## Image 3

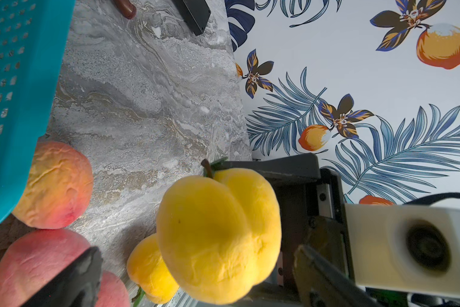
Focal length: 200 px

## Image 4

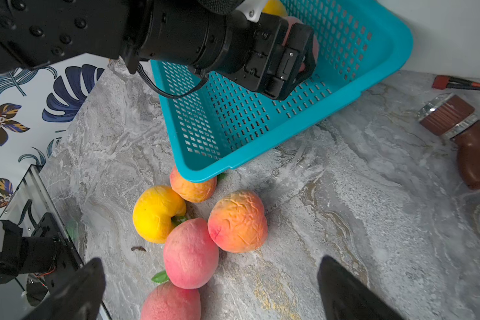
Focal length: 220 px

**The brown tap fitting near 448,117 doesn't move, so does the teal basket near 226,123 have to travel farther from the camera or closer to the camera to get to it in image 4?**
Closer.

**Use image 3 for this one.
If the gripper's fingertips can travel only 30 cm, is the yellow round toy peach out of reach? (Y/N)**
N.

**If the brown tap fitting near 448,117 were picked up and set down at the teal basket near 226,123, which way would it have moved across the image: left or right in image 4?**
Left.

